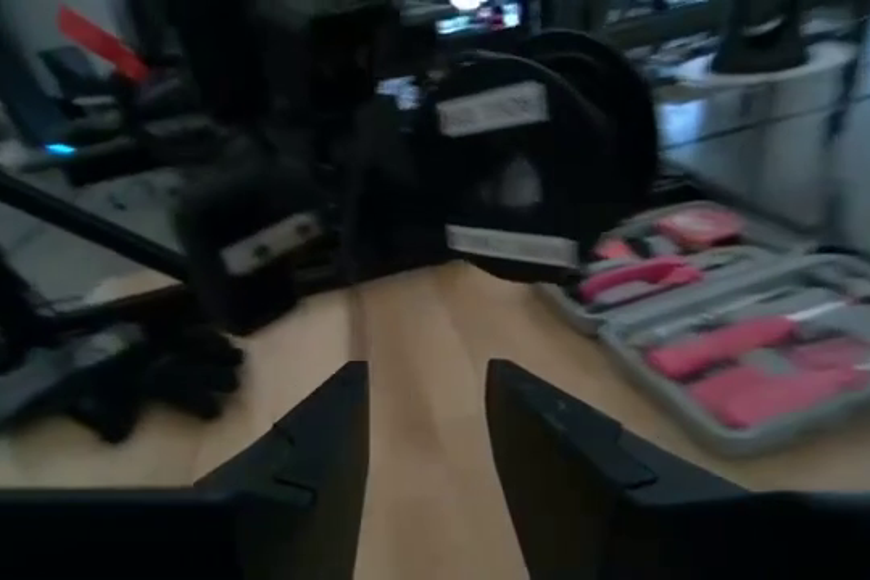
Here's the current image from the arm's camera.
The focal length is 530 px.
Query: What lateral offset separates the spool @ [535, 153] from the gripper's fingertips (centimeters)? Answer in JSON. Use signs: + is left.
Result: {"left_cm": -3.3}
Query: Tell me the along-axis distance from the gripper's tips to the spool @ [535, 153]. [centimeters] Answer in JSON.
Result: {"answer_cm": 5.4}
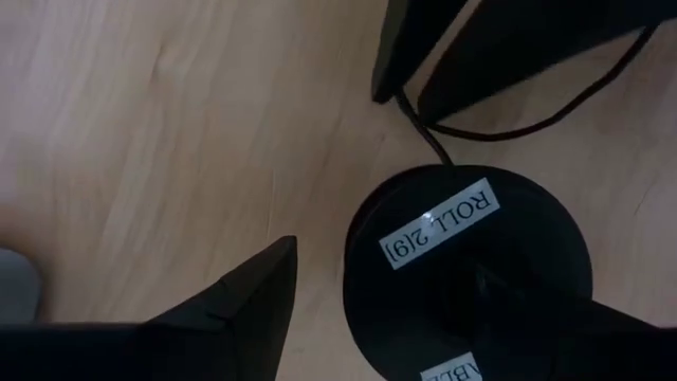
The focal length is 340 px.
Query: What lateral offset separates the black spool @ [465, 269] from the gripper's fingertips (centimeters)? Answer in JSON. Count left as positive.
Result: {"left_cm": -2.3}
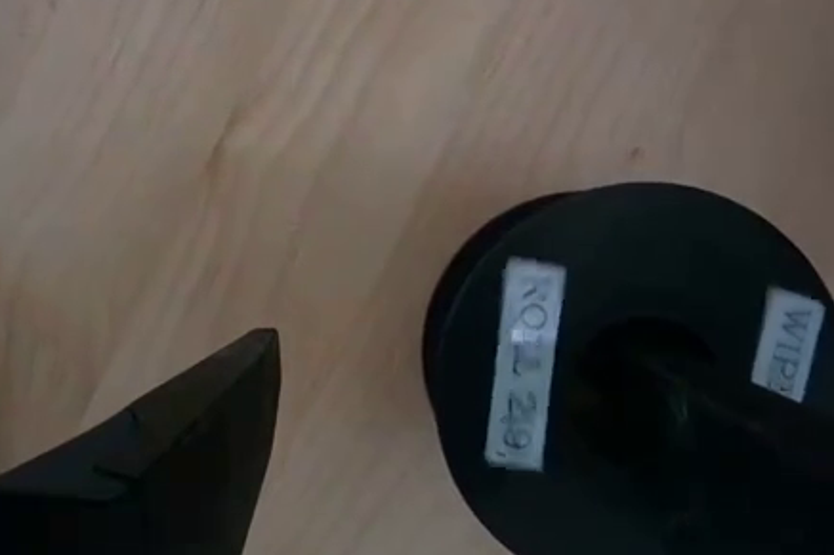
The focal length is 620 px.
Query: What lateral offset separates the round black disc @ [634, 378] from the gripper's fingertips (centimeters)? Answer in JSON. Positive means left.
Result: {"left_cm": -2.7}
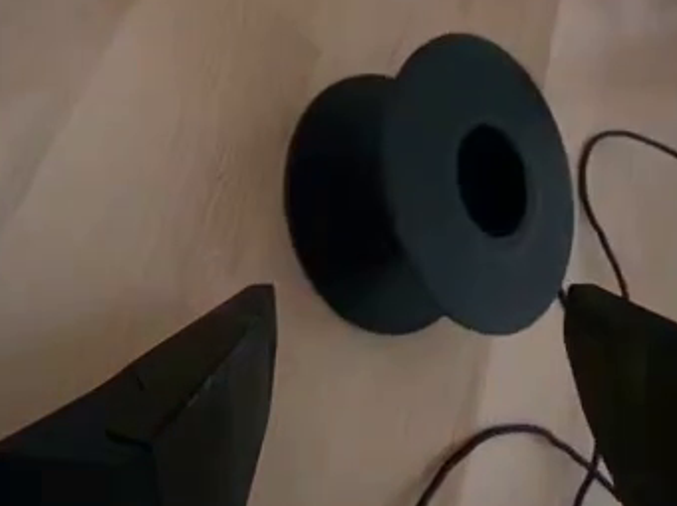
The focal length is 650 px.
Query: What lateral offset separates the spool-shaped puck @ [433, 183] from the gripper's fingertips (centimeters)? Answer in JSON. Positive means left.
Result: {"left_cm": -0.4}
